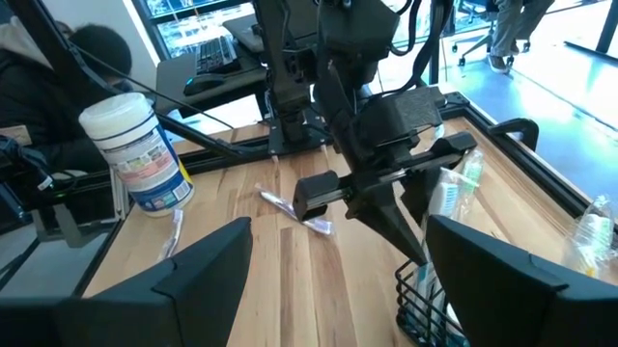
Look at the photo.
Move the jaws to point at the basket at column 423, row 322: how far each way?
Answer:
right: 96 mm and down: 192 mm
How much further along its pointing direction must the tool tip go to reach the level of the basket?
Answer:
roughly 142 mm
